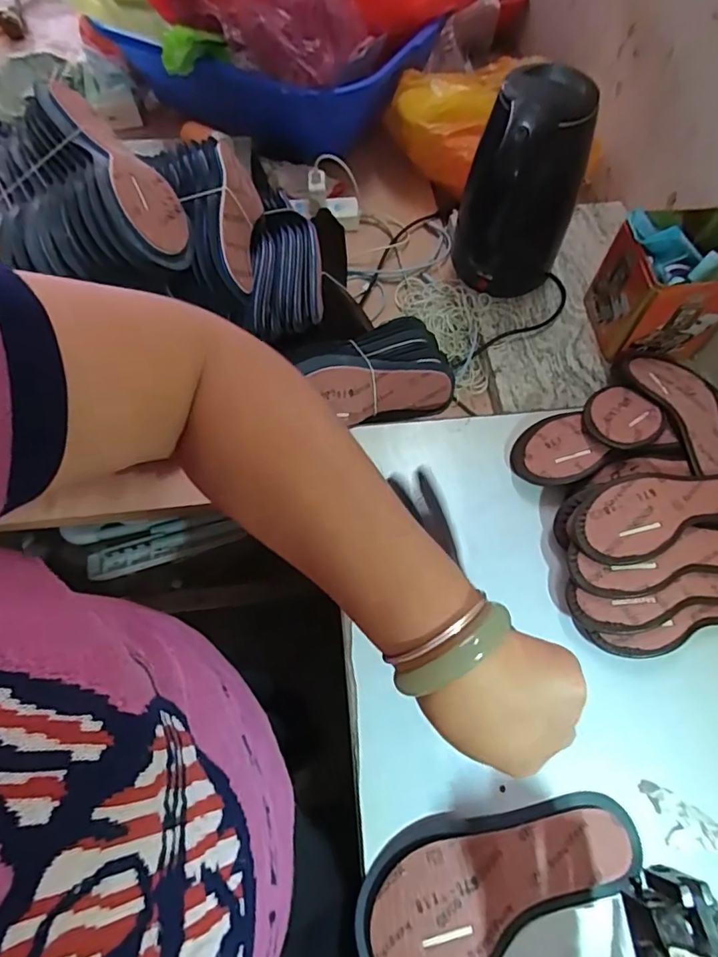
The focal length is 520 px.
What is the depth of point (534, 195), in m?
0.624
